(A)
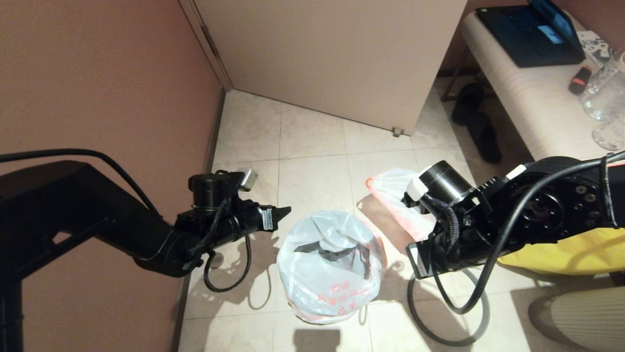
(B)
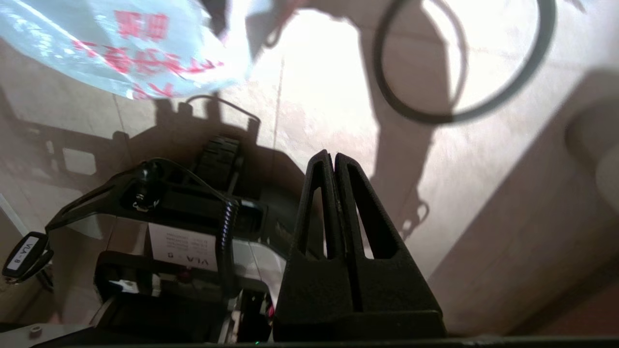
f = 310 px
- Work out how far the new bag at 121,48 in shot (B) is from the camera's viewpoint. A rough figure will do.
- ~0.27m
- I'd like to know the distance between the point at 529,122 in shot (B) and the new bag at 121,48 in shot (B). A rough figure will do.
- ~0.63m
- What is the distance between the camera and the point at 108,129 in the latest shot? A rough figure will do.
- ~0.65m
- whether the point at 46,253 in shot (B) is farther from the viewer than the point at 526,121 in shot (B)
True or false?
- false
